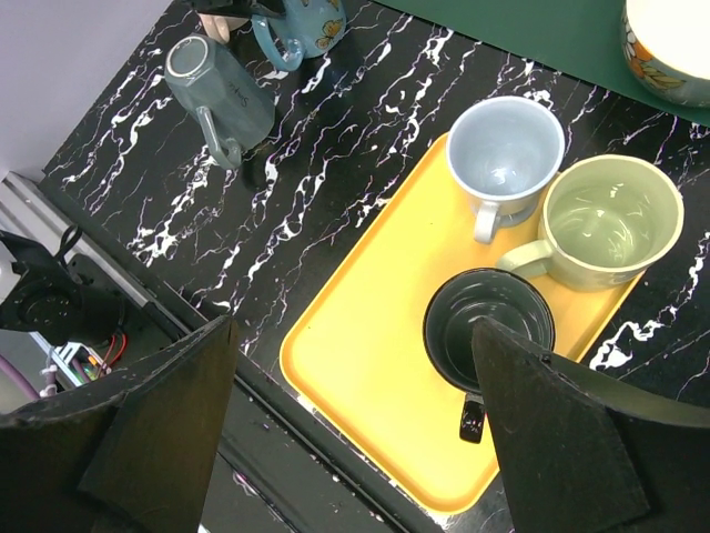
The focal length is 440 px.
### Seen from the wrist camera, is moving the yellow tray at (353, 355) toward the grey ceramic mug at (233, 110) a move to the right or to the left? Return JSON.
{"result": "left"}

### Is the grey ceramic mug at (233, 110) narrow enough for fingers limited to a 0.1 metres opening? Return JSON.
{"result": true}

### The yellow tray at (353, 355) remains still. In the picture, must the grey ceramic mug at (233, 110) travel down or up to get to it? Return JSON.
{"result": "down"}

